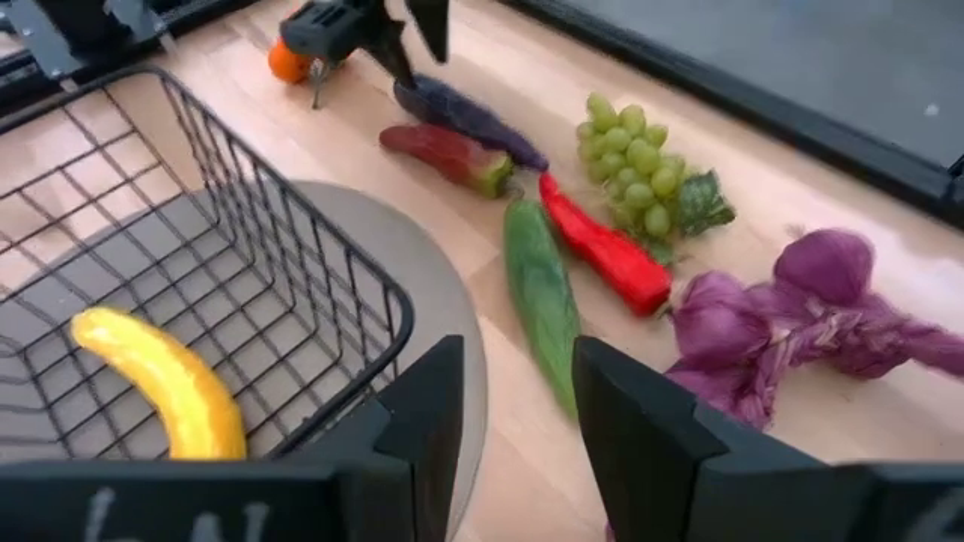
If the red pepper at (637, 277) were shoved to the left across the picture, would it head toward the edge or the middle? The middle
Should someone behind the camera, looking the same way, grab the red pepper at (637, 277) with their right or left hand to avoid reaching across their body? Right
